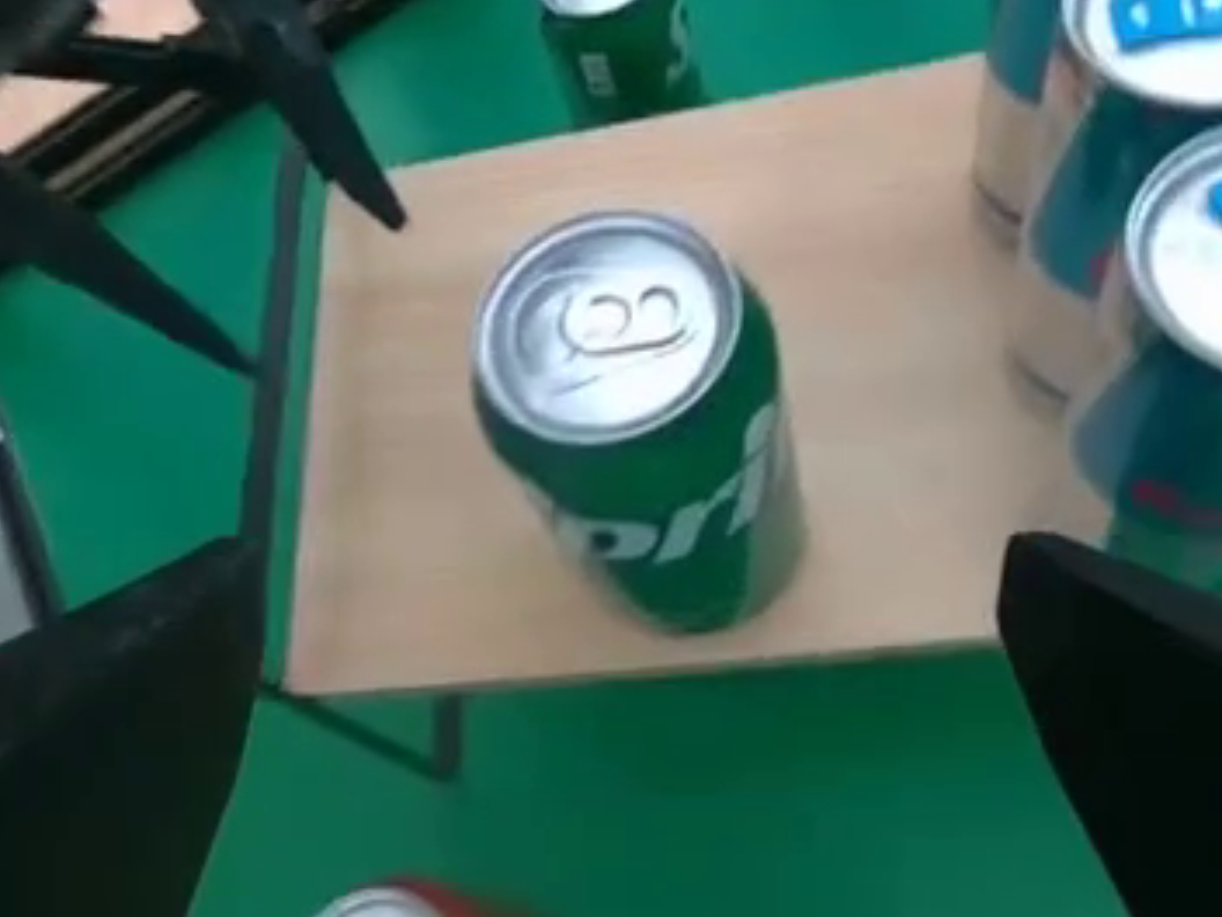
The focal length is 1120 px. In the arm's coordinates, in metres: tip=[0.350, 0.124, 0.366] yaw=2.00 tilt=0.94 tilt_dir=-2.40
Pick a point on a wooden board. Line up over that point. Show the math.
Wooden board: at (817, 175)
Spot straight below the gripper: (930, 897)
Gap right in the picture ~ 0.010 m, ignoring height (the point only appears left of the landing spot because of the viewpoint)
Gap up in the picture ~ 0.211 m
Picture right, in the arm's axes = (cos(yaw), sin(yaw)) = (cos(2.00), sin(2.00)) = (-0.416, 0.909)
Picture up, in the arm's axes = (-sin(yaw), cos(yaw)) = (-0.909, -0.416)
Move = gap right * picture right + gap up * picture up = 0.010 * (-0.416, 0.909) + 0.211 * (-0.909, -0.416) = (-0.196, -0.079) m
Target = tip + move = (0.350, 0.124) + (-0.196, -0.079) = (0.154, 0.045) m
Distance to move = sqrt((-0.196)**2 + (-0.079)**2) = 0.211 m
Lined up before moving (within 0.02 m)? 0.211 >= 0.02, so no
